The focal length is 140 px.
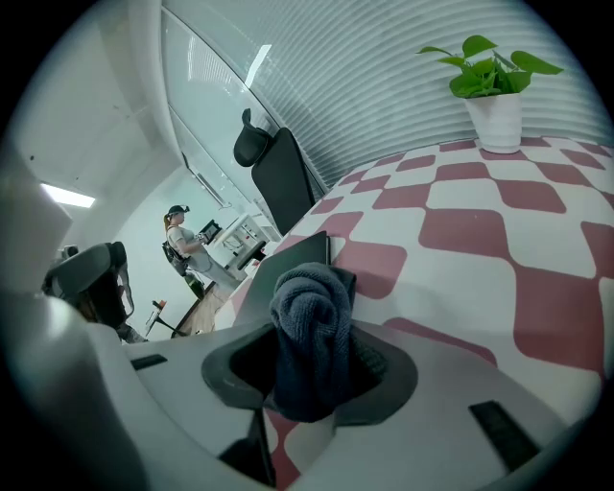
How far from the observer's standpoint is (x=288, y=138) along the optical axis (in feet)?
1.354

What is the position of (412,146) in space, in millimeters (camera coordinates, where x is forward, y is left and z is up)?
(314, -299, 286)

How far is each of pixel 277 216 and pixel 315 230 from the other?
24.36 inches

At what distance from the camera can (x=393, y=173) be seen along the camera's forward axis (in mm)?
262

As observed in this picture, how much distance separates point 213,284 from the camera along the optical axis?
3054 mm

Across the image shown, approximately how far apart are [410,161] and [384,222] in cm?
21.5

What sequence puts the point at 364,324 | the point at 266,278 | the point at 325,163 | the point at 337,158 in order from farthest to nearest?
the point at 325,163 > the point at 337,158 > the point at 266,278 > the point at 364,324

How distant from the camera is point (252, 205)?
1.062 meters

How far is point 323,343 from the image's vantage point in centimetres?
8.2

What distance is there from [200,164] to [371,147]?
8.019 ft

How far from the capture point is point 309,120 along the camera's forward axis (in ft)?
1.478

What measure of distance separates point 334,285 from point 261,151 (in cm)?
69.6

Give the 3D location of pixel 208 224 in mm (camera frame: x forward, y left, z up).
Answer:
(1949, 1529, 311)

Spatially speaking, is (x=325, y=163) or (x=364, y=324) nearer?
(x=364, y=324)

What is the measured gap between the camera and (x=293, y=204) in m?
0.649

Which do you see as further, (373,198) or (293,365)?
(373,198)

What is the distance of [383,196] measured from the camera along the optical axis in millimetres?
224

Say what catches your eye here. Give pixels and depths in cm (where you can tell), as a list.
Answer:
- bunched dark cloth [313, 321]: 8.5 cm
- potted plant [491, 86]
- checkered worktop [479, 231]
- black notebook [287, 261]: 22.5 cm
